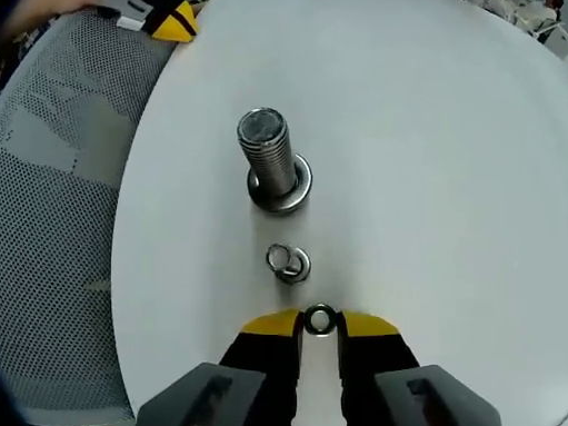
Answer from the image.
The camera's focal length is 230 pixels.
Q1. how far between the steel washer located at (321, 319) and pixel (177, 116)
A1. Approx. 18 cm

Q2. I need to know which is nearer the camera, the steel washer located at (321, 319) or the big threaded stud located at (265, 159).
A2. The big threaded stud

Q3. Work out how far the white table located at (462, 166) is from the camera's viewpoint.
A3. Approx. 14 cm

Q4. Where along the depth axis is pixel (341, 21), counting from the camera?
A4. Approx. 19 cm

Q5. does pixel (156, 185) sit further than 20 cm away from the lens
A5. No

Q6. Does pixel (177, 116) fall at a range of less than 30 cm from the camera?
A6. Yes

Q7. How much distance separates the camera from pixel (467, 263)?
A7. Approx. 12 cm

